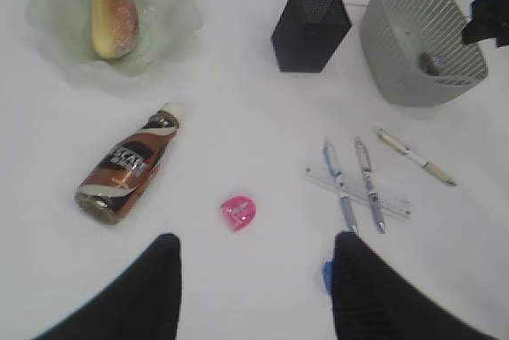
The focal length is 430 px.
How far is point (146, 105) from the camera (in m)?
0.58
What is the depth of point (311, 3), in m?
0.64
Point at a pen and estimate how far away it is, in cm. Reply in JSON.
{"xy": [393, 142], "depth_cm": 65.8}
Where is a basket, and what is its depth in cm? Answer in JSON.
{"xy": [409, 22], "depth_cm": 80.2}
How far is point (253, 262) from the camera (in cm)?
51.4
